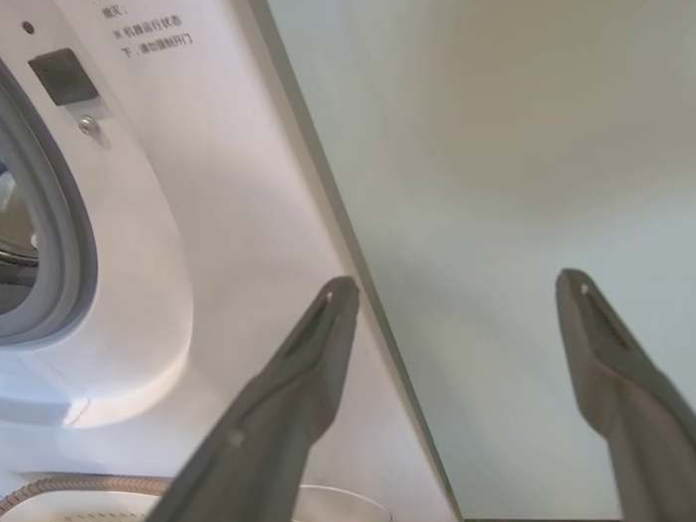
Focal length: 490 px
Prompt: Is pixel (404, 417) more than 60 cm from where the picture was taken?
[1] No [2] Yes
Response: 1

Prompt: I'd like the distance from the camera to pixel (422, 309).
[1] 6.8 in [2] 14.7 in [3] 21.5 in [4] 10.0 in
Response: 4

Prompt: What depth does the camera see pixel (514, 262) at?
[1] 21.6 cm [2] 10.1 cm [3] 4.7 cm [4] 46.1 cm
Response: 1

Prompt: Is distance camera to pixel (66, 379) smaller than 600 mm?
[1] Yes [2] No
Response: 1

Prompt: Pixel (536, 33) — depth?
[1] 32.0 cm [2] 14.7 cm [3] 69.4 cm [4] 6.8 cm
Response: 2

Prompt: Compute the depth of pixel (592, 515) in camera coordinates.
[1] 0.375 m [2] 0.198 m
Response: 1

